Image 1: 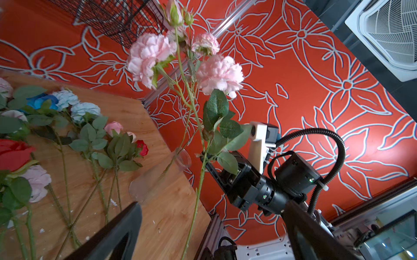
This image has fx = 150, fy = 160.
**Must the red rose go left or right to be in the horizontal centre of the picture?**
right

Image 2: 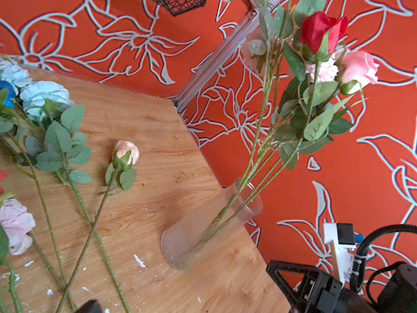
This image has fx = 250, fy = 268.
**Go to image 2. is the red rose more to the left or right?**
right

